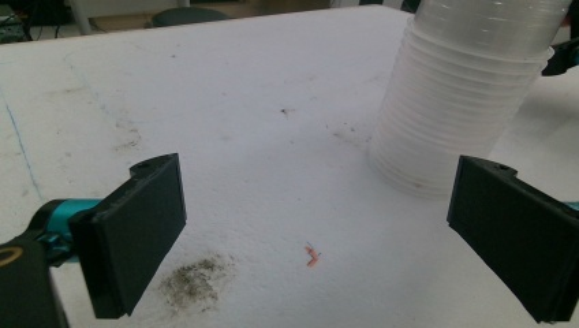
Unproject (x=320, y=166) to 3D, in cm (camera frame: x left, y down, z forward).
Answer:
(-2.1, 0.2, 19.6)

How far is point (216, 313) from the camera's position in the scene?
0.374 ft

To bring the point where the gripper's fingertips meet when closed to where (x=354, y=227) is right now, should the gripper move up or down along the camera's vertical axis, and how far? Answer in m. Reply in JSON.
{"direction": "down", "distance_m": 0.028}

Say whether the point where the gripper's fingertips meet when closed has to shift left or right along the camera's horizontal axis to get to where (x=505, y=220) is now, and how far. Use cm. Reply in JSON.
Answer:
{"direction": "right", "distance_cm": 4.6}

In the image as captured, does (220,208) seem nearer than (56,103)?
Yes

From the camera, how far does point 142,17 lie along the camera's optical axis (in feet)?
4.336

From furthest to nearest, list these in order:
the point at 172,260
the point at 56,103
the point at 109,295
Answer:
1. the point at 56,103
2. the point at 172,260
3. the point at 109,295

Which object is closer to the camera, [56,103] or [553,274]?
[553,274]

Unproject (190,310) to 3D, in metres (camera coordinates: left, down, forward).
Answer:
(0.038, 0.057, 0.114)

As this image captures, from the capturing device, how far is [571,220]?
0.061m

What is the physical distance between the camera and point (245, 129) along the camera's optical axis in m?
0.220

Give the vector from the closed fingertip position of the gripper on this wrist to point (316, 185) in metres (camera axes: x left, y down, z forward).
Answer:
(-0.006, 0.007, 0.067)

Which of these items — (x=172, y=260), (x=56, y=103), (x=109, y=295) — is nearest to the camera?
(x=109, y=295)

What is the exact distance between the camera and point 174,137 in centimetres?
20.0

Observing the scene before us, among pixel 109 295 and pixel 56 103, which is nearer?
pixel 109 295

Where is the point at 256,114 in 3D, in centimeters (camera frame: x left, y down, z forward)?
(2.6, -4.0, 24.0)

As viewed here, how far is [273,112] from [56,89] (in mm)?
173

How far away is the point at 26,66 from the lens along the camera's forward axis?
0.259 meters

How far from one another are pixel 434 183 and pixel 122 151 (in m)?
0.191

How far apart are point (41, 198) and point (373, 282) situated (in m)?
0.166

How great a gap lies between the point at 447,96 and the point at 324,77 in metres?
0.195

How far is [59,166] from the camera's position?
0.541 ft

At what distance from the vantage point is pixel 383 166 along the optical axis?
191 millimetres

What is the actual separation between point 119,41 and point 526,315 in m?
0.418

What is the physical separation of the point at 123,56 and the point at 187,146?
180 millimetres

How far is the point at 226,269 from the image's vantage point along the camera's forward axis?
129 millimetres

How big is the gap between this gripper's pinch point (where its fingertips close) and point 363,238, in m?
0.058
